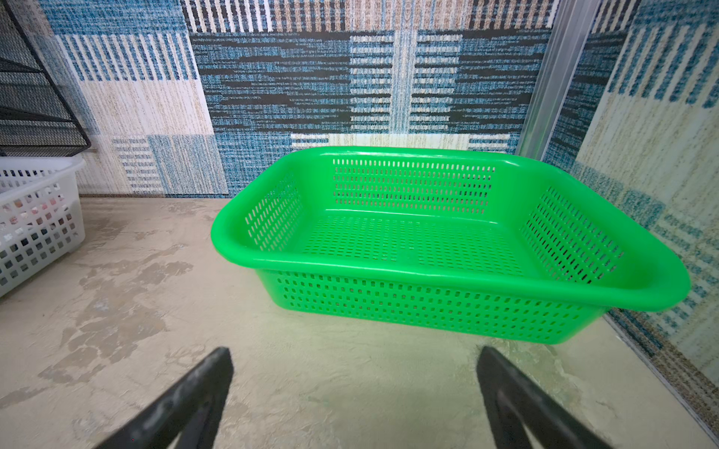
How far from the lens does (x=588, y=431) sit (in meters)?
0.060

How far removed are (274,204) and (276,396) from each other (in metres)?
0.189

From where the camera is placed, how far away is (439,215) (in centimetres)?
40.1

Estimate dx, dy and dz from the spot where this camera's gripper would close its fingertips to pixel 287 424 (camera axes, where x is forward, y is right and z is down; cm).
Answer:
(9.3, -4.9, 9.0)

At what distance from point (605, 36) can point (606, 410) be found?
397mm

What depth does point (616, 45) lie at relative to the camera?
306mm

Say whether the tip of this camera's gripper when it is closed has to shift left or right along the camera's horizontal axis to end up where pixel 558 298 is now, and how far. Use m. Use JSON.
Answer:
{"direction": "right", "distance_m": 0.133}

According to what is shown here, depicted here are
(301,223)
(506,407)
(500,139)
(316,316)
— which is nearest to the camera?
(506,407)

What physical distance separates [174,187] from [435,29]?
547mm

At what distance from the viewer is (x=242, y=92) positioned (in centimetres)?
43.3

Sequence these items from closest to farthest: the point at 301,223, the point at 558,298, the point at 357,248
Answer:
the point at 558,298
the point at 357,248
the point at 301,223

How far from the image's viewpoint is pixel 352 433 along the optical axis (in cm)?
18.3

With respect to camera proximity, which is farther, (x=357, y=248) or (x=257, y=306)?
(x=357, y=248)

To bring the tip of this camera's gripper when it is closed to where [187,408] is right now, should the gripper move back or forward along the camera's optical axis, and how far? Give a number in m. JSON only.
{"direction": "back", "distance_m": 0.024}

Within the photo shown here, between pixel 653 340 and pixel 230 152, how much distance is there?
0.636 m

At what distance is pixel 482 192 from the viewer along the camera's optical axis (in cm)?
38.2

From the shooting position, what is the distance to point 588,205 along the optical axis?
25.8 cm

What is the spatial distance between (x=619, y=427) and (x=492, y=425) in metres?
0.193

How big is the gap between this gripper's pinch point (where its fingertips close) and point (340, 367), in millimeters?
145

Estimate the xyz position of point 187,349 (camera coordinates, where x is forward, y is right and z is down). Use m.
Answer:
(0.235, -0.156, 0.111)

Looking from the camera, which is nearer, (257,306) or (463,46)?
(257,306)

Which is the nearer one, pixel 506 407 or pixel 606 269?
pixel 506 407

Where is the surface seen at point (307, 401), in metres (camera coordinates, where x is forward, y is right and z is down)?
(0.200, -0.038, 0.133)

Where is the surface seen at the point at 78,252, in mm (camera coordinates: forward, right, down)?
(352, -386, 41)

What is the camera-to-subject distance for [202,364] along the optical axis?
8.1 centimetres

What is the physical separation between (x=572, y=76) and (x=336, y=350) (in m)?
0.476

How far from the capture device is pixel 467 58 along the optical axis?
39.9 centimetres
